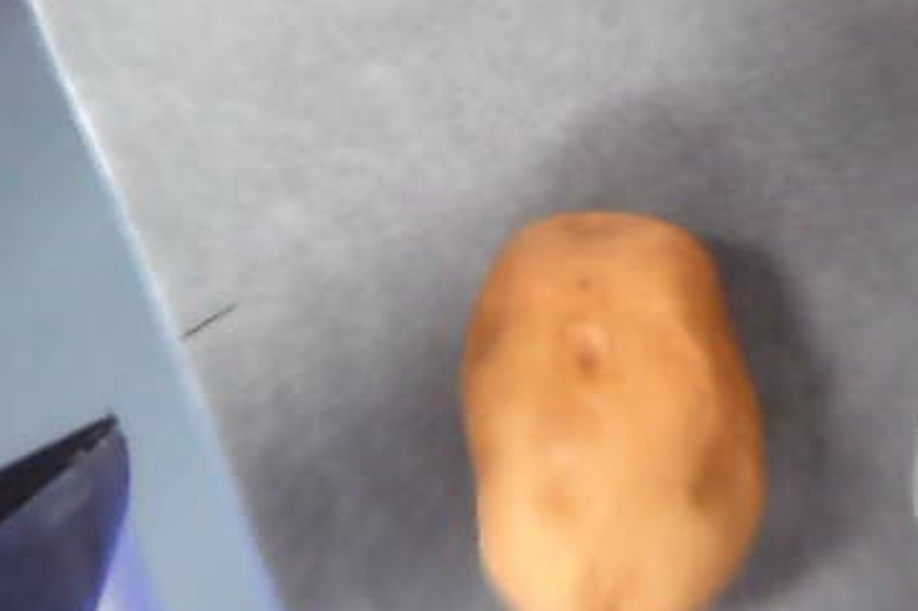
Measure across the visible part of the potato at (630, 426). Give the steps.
Real span ~ 5.9 cm
Opposite edges: (468, 445), (757, 412)
Apparent span = sqrt((757 - 468)**2 + (445 - 412)**2) = 291 px
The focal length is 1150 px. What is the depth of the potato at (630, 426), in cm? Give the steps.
Distance = focal length * real span / apparent span = 1150 * 5.9 / 291 = 23.3 cm
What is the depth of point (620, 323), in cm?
22.3
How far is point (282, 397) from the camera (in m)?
0.301
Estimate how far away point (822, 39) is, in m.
0.282
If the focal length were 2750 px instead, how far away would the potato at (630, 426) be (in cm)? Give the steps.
Distance = focal length * real span / apparent span = 2750 * 5.9 / 291 = 55.8 cm
